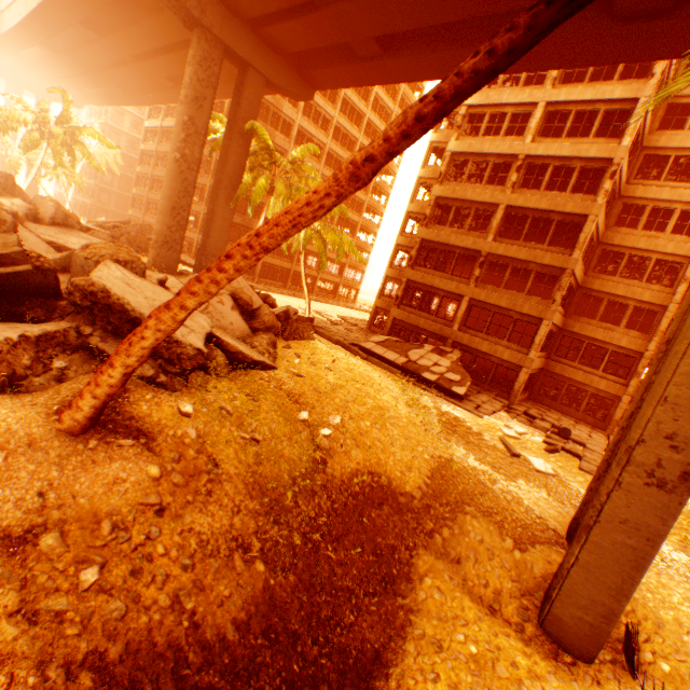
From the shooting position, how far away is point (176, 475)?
19.6 feet

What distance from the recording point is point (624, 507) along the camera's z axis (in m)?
7.18

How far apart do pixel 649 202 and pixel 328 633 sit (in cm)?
2817

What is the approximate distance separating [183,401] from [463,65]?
694cm

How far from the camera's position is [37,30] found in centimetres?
2925

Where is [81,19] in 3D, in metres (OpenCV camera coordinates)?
(-18.98, -23.41, 24.84)

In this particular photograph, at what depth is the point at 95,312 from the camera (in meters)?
7.20

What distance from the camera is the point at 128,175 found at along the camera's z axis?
189ft

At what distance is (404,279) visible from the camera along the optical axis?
25.6 meters

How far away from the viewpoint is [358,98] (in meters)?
41.8

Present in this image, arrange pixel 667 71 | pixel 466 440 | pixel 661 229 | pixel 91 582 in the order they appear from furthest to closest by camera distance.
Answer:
pixel 661 229 > pixel 667 71 > pixel 466 440 > pixel 91 582

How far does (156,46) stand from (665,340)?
34944 millimetres

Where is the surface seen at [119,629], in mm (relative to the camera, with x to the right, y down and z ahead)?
(-2731, 3435, 4172)

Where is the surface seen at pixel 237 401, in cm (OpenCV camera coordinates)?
(-249, 132, 802)

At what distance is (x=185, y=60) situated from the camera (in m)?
25.9

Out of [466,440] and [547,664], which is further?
[466,440]

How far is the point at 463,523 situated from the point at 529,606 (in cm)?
230

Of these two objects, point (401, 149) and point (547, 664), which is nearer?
point (401, 149)

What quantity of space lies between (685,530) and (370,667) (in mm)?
13277

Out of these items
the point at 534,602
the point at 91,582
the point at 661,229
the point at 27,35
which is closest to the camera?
the point at 91,582

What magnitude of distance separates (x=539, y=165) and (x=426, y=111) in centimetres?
2239

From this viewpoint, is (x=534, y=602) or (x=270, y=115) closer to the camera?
(x=534, y=602)

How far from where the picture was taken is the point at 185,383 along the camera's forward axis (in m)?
7.33
